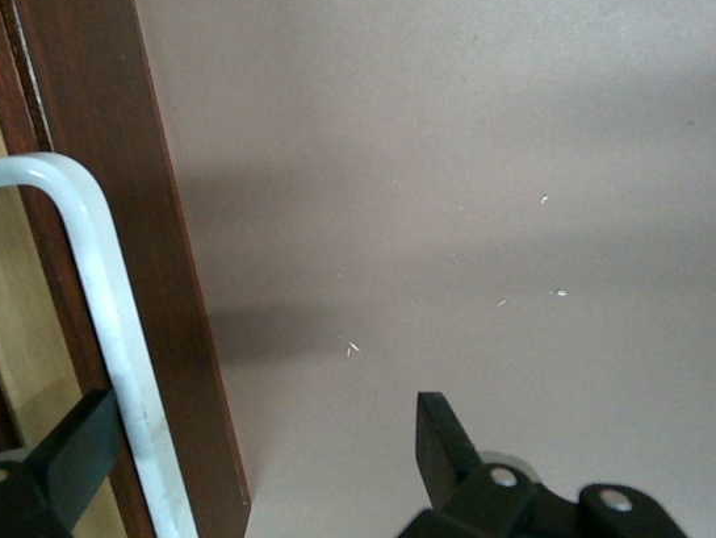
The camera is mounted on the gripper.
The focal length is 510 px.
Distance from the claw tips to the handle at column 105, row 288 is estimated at 68 mm.
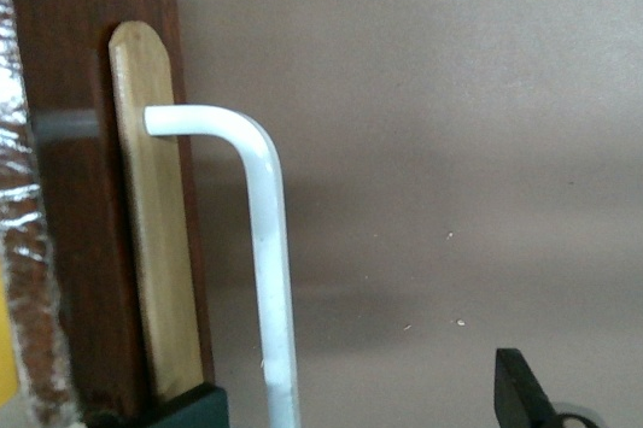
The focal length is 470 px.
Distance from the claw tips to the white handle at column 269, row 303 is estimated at 54 mm.
